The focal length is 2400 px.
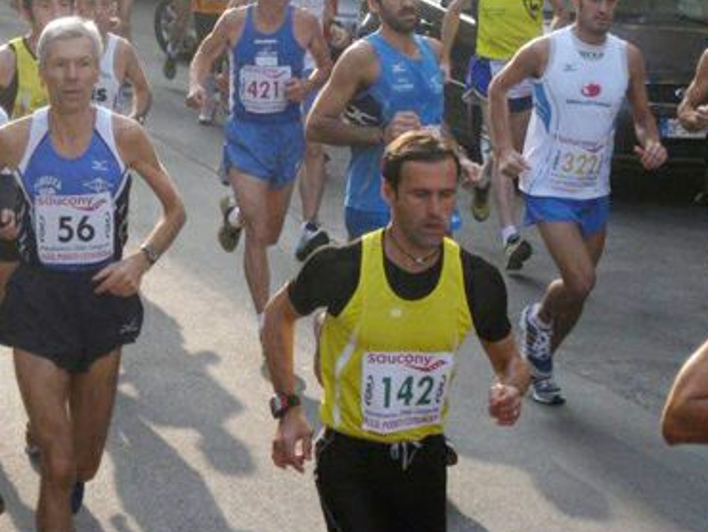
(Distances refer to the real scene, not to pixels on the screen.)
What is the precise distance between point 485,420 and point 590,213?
977 mm

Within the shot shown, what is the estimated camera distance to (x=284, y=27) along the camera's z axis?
1127 cm

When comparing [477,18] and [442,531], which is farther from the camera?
[477,18]

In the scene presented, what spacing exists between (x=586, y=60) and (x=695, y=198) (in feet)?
17.6

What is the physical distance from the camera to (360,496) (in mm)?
6322

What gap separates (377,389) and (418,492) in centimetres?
30

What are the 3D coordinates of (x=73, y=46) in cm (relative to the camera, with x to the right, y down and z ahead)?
(-89, -69, 756)

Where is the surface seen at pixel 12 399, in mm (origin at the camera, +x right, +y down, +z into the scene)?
(-1433, 558, 10036)

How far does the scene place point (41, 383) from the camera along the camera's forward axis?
24.1 feet

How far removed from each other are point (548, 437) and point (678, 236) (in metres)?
4.76

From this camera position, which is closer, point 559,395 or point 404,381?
point 404,381

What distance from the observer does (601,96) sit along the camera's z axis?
9.95 metres

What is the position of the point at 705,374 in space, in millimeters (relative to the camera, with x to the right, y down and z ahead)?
(786, 242, 5392)

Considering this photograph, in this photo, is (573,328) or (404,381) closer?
(404,381)

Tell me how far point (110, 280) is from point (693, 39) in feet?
27.6

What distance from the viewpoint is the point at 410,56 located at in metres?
9.54

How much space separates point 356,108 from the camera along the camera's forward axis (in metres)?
9.62

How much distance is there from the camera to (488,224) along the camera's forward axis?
14176 millimetres

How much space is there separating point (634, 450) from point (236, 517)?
1.73m

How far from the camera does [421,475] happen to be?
6.38 metres

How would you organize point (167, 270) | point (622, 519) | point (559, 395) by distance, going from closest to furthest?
point (622, 519) → point (559, 395) → point (167, 270)

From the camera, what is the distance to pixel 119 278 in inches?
292

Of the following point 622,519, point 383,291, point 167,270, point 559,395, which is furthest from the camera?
point 167,270
